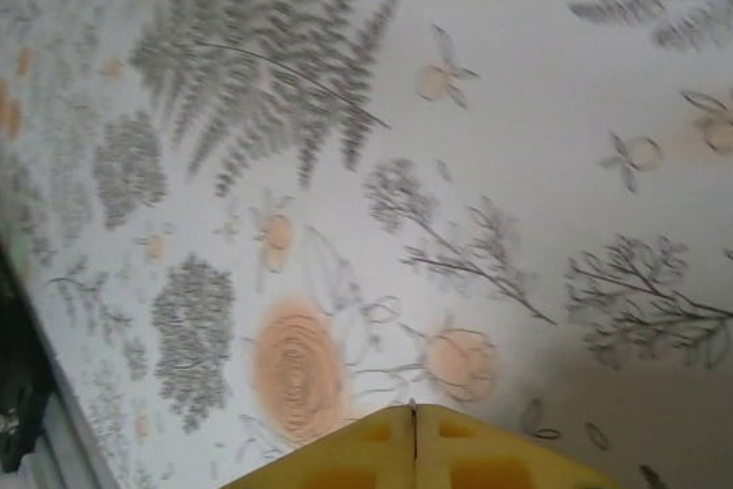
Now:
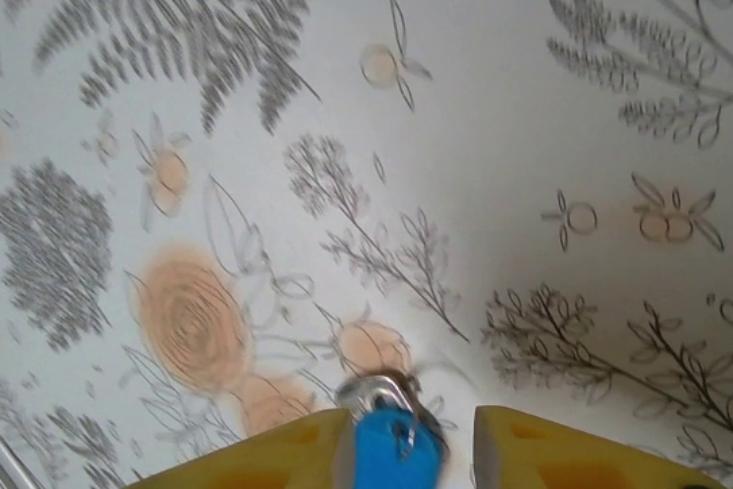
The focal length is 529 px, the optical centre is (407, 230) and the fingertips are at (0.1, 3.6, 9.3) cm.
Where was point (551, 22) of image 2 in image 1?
out of view
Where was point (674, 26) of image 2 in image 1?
out of view
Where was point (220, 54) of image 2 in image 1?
[313, 121]
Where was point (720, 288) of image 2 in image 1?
out of view
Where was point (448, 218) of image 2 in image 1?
[513, 197]
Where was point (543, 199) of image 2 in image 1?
[597, 147]
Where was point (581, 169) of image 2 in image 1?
[629, 106]
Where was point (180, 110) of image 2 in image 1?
[284, 176]
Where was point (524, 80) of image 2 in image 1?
[558, 47]
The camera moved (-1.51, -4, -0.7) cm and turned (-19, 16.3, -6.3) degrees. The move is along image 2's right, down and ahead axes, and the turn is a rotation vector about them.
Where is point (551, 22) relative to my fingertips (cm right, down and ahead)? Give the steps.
Same point in image 1: out of view, so can't triangulate
Estimated depth: about 9.7 cm
Right of the camera = (x - centre x) * depth / focal length = (551 - 407) * 9.7 / 529 = 2.6 cm
Down from the camera = (y - centre y) * depth / focal length = (22 - 230) * 9.7 / 529 = -3.8 cm
From the fingertips = (right, down, depth) - fingertips = (2.6, -3.8, 9.7) - (0.1, 3.6, 9.3) = (2.5, -7.4, 0.4) cm
Would closing now pinch that exact spot? no
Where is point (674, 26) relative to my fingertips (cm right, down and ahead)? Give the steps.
Same point in image 1: out of view, so can't triangulate
Estimated depth: about 8.9 cm
Right of the camera = (x - centre x) * depth / focal length = (674 - 407) * 8.9 / 529 = 4.5 cm
Down from the camera = (y - centre y) * depth / focal length = (26 - 230) * 8.9 / 529 = -3.4 cm
From the fingertips = (right, down, depth) - fingertips = (4.5, -3.4, 8.9) - (0.1, 3.6, 9.3) = (4.4, -7.0, -0.4) cm
Would closing now pinch that exact spot? no
